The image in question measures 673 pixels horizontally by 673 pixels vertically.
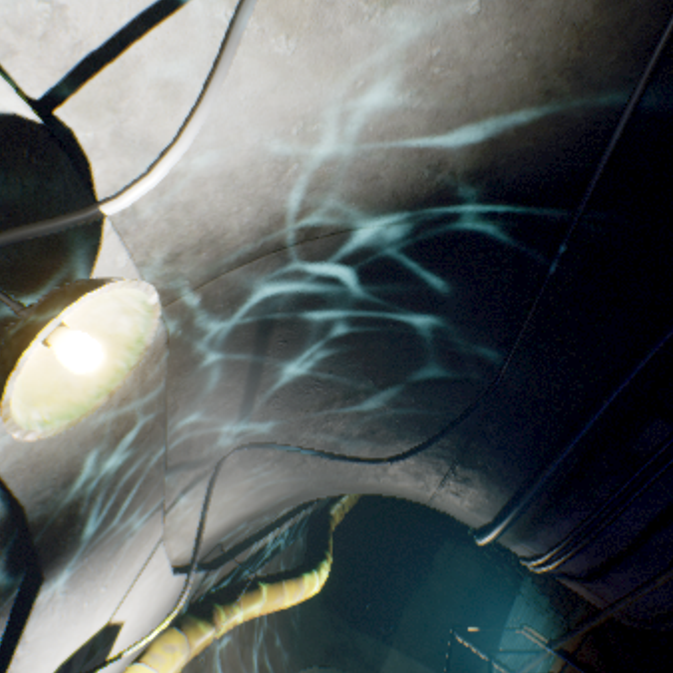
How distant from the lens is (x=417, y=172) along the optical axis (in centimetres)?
302

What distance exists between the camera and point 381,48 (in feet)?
7.57

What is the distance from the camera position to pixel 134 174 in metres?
2.40

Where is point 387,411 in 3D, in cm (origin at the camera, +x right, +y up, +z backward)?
(42, -56, -496)

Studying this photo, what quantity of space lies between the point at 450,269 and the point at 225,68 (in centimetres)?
223

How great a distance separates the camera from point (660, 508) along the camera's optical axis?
4.49 metres

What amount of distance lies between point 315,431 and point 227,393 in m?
1.05

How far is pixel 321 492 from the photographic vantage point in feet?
21.7

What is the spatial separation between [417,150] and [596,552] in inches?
154

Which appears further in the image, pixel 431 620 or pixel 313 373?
pixel 431 620

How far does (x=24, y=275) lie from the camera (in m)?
2.17

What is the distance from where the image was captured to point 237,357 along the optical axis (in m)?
3.98

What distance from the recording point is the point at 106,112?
2.11 m

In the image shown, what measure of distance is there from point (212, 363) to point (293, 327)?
52 centimetres

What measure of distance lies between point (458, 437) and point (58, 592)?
2803 millimetres

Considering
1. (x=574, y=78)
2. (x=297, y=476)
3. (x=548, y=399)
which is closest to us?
(x=574, y=78)

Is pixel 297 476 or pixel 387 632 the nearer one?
pixel 297 476

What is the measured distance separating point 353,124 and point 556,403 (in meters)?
2.68

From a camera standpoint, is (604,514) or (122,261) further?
(604,514)

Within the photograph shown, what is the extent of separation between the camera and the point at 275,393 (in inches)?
179

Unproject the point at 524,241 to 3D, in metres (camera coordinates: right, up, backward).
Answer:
(1.08, 0.54, -3.49)

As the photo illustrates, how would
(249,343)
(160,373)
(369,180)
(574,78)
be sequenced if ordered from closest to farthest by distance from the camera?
1. (574,78)
2. (369,180)
3. (160,373)
4. (249,343)

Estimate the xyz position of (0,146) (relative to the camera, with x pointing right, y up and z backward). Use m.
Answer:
(-0.88, 0.52, -1.80)
